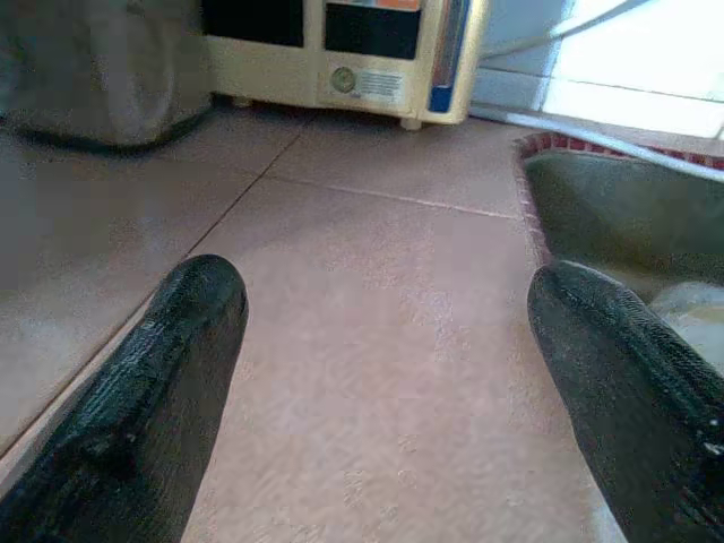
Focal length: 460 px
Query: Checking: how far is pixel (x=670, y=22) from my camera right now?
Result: Judging by eye, pixel (x=670, y=22) is 17.5 inches from the camera.
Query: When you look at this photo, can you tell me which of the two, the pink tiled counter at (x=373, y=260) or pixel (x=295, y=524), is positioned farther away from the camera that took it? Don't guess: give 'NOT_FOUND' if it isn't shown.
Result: Of the pair the pink tiled counter at (x=373, y=260) and pixel (x=295, y=524), the one farther out is the pink tiled counter at (x=373, y=260).
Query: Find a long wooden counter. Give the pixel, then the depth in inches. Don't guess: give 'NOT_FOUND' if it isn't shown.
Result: NOT_FOUND
